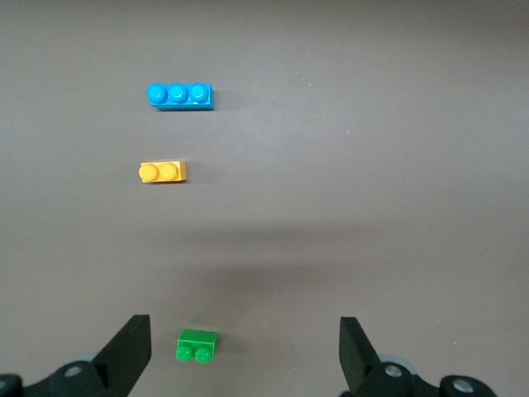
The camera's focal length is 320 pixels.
(1) Teleop check: in the wrist view, should I jog up or down to line up with the green two-stud brick at (197,343), and how far (inches)? Round it.
Solution: down by 8 inches
(2) Teleop check: in the wrist view, should I jog up or down to line up with the yellow block at (164,171), and how far (inches)? Round it.
Solution: up by 3 inches
(3) Teleop check: in the wrist view, should I jog up or down to line up with the blue brick at (166,97), and how far (inches)? Round it.
Solution: up by 8 inches
(4) For alignment with the blue brick at (166,97), would you move the gripper left or right?
Solution: left
(5) How far forward must the end effector still travel before its fingertips draw level with the yellow block at (164,171) (inches)? Round it.
Solution: 13 inches
(6) Identify whether the green two-stud brick at (197,343) is left or right of the gripper in the image.
Solution: left
